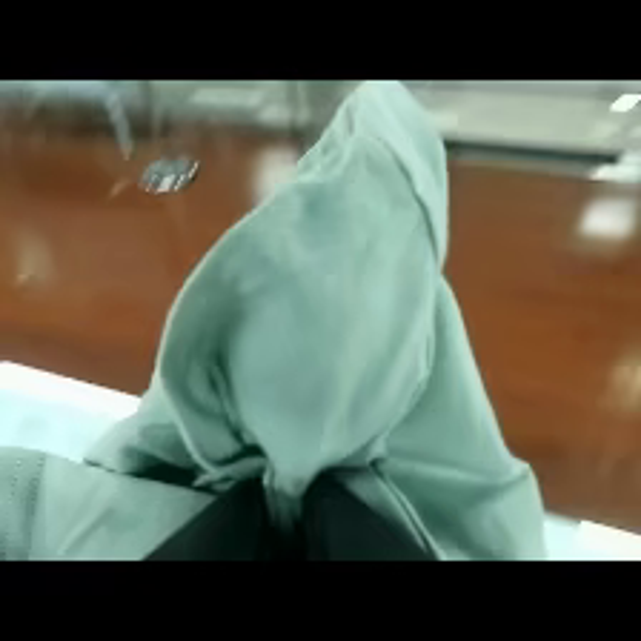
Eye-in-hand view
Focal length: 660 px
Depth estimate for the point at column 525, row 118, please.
Estimated at 1.31 metres.

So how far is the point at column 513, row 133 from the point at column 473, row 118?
Roughly 0.09 metres.

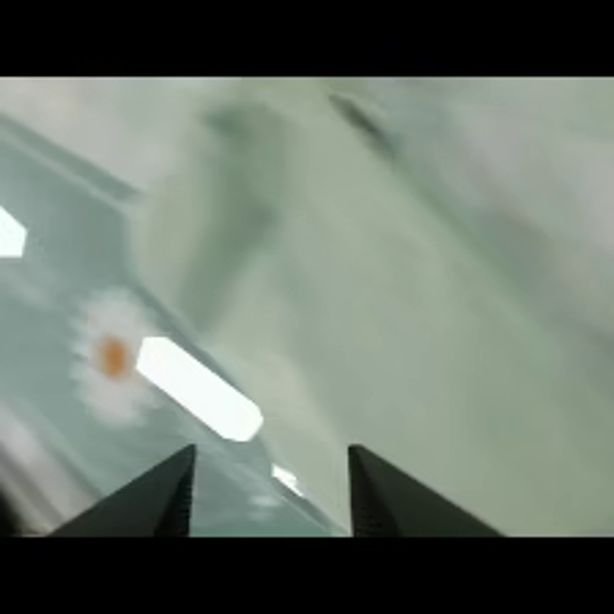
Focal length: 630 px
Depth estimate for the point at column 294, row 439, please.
Estimated at 0.40 metres.

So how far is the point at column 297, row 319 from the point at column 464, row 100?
Roughly 0.15 metres.

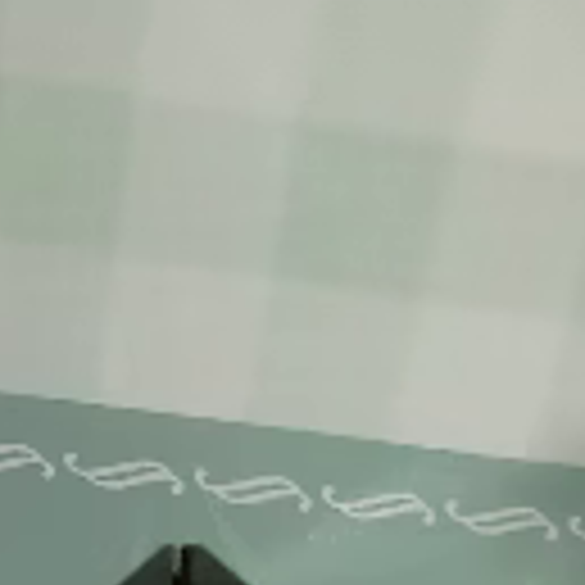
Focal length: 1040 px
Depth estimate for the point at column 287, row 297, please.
Estimated at 0.28 metres.

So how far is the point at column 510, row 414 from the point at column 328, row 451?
Roughly 0.05 metres.

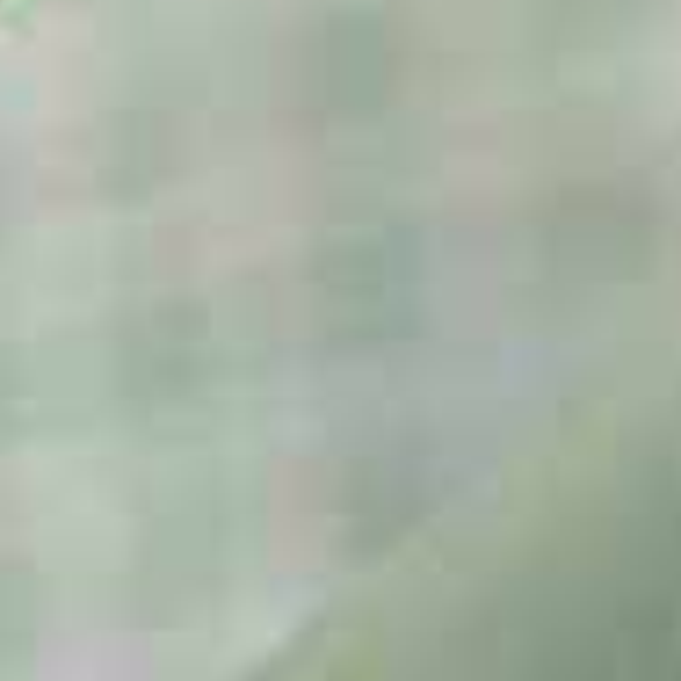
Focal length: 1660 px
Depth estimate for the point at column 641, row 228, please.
Estimated at 0.53 metres.

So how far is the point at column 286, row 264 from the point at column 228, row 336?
Roughly 0.03 metres.

